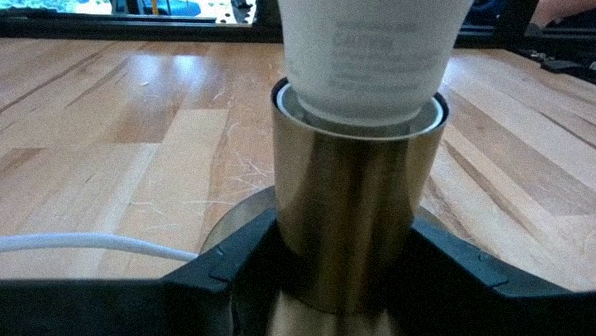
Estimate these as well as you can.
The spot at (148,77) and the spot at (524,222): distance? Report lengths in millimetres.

331 mm

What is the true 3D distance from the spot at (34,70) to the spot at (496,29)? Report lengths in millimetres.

605 mm

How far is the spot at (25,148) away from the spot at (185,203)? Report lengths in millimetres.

123 mm

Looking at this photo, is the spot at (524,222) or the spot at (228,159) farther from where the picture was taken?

the spot at (228,159)

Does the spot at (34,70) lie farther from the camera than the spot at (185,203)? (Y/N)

Y

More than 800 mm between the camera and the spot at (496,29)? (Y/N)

N

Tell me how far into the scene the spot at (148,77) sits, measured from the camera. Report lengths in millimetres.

304 mm

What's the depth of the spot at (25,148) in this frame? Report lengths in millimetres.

188 mm

